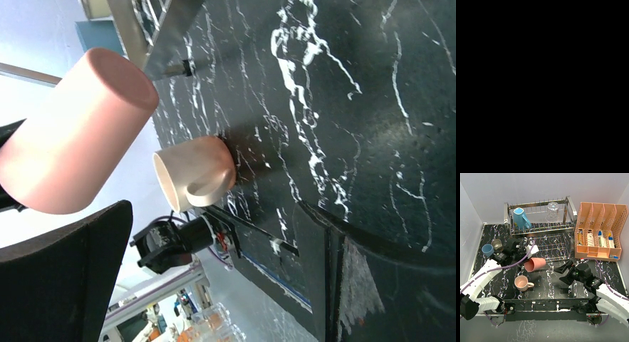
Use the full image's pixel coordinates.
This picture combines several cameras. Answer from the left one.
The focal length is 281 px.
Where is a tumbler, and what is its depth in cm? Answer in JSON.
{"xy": [78, 135], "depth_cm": 20.0}
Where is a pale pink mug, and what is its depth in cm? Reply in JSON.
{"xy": [195, 178], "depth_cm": 34.3}
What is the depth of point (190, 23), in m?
0.234
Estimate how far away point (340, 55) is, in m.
0.176
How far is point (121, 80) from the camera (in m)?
0.199
